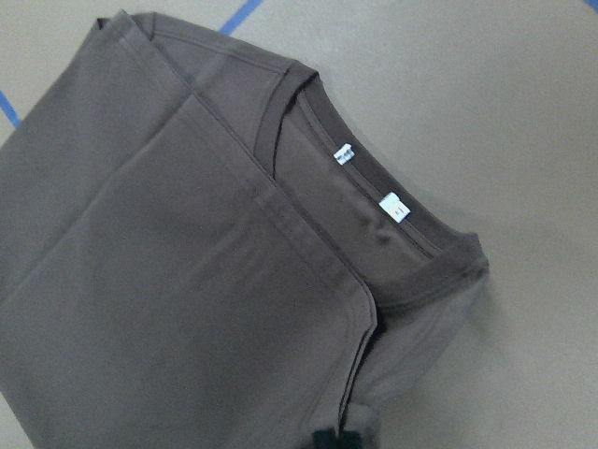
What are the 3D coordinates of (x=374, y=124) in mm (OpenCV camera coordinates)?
(55, -73, 322)

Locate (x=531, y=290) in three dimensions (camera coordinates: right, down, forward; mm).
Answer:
(154, 45, 289)

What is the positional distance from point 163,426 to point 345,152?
0.256m

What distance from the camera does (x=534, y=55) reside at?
296mm

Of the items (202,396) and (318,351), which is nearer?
(318,351)

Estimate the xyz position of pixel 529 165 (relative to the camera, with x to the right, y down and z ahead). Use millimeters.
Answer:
(156, -39, 293)

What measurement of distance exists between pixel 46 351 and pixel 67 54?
267mm

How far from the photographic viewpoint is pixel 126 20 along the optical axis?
1.237 ft

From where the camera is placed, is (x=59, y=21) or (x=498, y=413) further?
(x=59, y=21)

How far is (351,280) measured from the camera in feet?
0.992

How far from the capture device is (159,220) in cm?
35.0

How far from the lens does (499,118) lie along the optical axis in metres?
0.300

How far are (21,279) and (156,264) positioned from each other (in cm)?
14.1

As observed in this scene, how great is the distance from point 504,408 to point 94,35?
0.444 m

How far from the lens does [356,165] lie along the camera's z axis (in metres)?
0.314

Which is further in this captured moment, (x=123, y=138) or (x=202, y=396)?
(x=123, y=138)

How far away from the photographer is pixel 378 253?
30.5 centimetres

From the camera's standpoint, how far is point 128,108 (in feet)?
1.196

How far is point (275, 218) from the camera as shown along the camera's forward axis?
12.80 inches

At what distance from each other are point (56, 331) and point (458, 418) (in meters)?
0.332

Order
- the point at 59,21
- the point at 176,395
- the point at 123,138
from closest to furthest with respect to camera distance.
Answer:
the point at 176,395 → the point at 123,138 → the point at 59,21

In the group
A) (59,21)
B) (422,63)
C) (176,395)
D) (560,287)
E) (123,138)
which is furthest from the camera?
(59,21)

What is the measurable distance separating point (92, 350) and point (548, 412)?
0.346 meters
